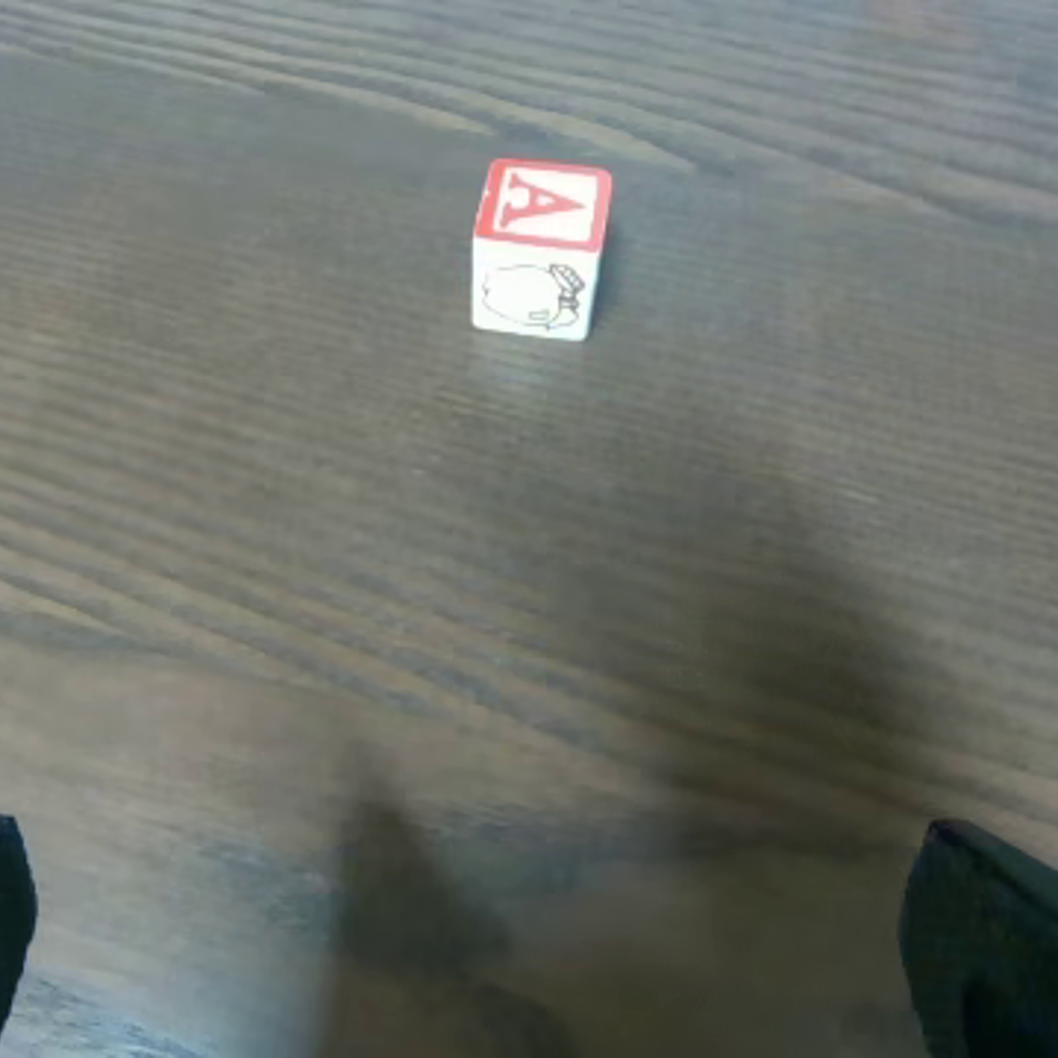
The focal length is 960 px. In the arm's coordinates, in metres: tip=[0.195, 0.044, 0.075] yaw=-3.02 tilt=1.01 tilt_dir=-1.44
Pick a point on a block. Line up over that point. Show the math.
Block: pixel (542, 230)
Going straight down, the gripper lands at: (456, 978)
Gap right in the picture ~ 0.018 m
Gap up in the picture ~ 0.157 m
Picture right, in the arm's axes = (cos(yaw), sin(yaw)) = (cos(-3.02), sin(-3.02)) = (-0.993, -0.121)
Picture up, in the arm's axes = (-sin(yaw), cos(yaw)) = (0.121, -0.993)
Move = gap right * picture right + gap up * picture up = 0.018 * (-0.993, -0.121) + 0.157 * (0.121, -0.993) = (0.001, -0.158) m
Target = tip + move = (0.195, 0.044) + (0.001, -0.158) = (0.196, -0.114) m
Length of the move = sqrt(0.001**2 + (-0.158)**2) = 0.158 m
Lined up to begin with (within 0.02 m)? 0.158 >= 0.02, so no
